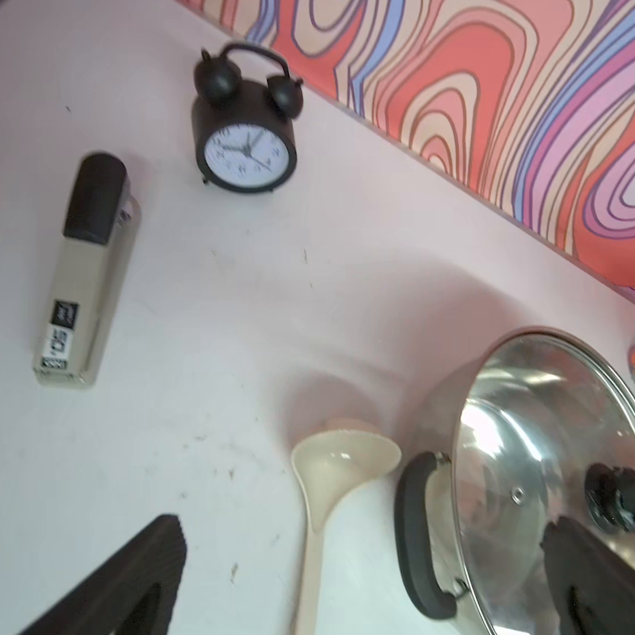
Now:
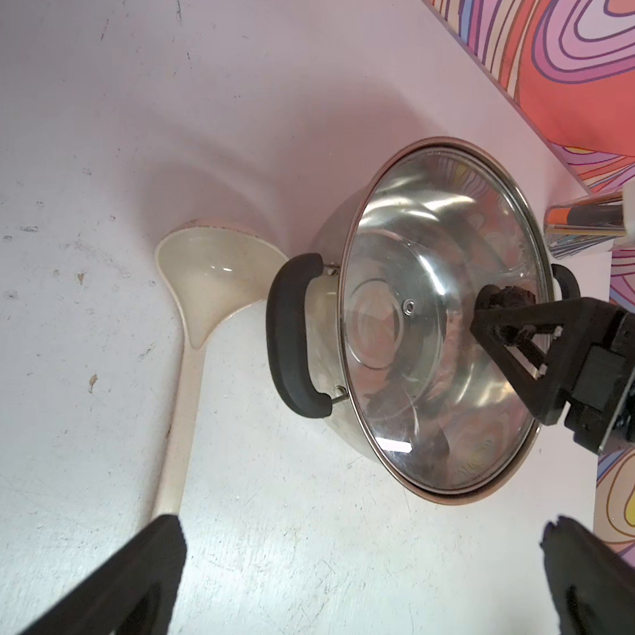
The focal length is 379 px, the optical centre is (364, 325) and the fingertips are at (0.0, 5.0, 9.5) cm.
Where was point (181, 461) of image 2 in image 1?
out of view
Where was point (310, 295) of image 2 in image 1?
[428, 492]
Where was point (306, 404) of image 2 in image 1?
[433, 606]
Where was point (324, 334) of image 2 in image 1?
[437, 525]
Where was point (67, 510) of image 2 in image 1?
out of view
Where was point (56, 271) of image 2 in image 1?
[215, 470]
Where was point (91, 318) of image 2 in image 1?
[236, 509]
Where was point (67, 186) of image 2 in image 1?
[227, 399]
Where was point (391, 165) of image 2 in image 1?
[488, 356]
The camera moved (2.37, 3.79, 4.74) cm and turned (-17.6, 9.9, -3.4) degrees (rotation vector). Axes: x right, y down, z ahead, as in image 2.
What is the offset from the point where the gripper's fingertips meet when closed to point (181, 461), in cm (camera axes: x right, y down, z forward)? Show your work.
Match in image 1: out of view, so can't triangulate
Estimated depth ~ 27.0 cm
Right of the camera ~ -13.1 cm
Down from the camera ~ 9.1 cm
From the fingertips = (right, down, depth) - fingertips = (-13.1, 9.1, 27.0) - (0.0, 5.0, 9.5) = (-13.1, 4.1, 17.5) cm
Between the fingers? no
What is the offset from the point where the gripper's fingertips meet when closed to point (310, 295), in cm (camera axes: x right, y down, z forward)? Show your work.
Match in image 1: (428, 492)
Lens distortion: small, but non-square pixels can throw off triangulation
Estimated depth ~ 22.9 cm
Right of the camera = (x - centre x) * depth / focal length = (310 - 364) * 22.9 / 379 = -3.3 cm
Down from the camera = (y - centre y) * depth / focal length = (295 - 325) * 22.9 / 379 = -1.8 cm
From the fingertips = (right, down, depth) - fingertips = (-3.3, -1.8, 22.9) - (0.0, 5.0, 9.5) = (-3.3, -6.8, 13.4) cm
Between the fingers? no
